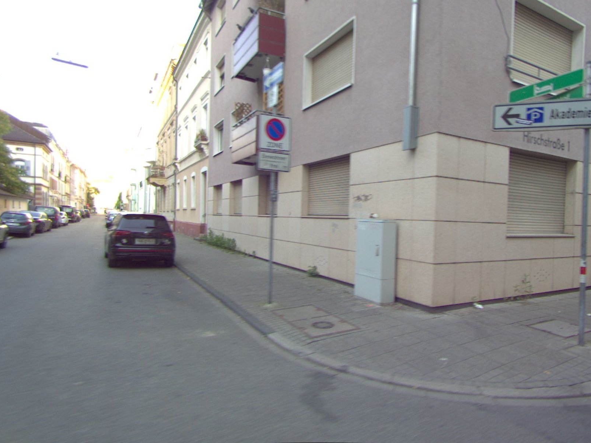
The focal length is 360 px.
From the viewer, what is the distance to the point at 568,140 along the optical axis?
290 inches

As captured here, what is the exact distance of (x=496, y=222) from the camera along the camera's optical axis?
6348mm

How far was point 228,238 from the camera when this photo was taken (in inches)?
593

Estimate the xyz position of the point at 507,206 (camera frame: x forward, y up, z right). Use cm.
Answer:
(684, 27, 414)

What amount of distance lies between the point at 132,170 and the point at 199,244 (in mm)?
65316

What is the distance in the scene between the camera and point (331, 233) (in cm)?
824

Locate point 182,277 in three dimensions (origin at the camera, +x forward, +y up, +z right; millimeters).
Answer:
(9193, -1328, -2774)

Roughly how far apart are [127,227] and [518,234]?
9863 millimetres

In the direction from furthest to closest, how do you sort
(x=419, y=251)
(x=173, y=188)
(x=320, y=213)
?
(x=173, y=188) → (x=320, y=213) → (x=419, y=251)

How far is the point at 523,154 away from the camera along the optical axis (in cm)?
701

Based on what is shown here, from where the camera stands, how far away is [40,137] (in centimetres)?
4888

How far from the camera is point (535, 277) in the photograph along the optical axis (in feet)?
22.8

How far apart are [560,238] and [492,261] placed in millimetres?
2351

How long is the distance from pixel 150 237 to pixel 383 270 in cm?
746

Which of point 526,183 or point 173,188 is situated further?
point 173,188

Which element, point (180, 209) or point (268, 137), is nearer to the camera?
point (268, 137)

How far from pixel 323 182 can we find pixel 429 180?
365 centimetres

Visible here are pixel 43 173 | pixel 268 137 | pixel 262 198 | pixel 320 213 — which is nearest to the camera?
pixel 268 137

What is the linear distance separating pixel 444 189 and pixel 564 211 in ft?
13.3

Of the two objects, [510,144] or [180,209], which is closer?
[510,144]

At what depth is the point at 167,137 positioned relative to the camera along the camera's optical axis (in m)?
32.7

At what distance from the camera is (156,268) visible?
34.3 ft

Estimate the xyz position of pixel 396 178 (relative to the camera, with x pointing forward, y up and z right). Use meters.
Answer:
(6.34, 0.72, 1.80)
